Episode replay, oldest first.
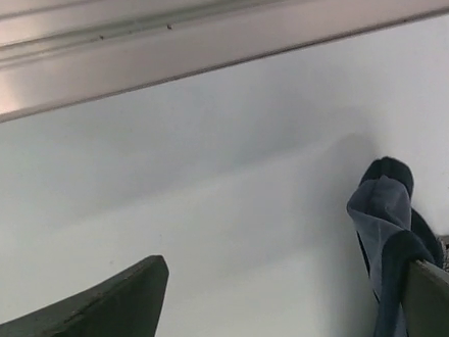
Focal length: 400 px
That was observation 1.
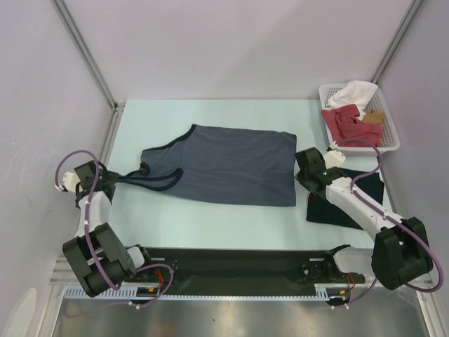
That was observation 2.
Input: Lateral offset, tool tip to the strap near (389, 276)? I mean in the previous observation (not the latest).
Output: Right: 42 mm.
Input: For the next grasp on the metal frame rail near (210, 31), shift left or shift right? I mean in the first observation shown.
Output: Left.
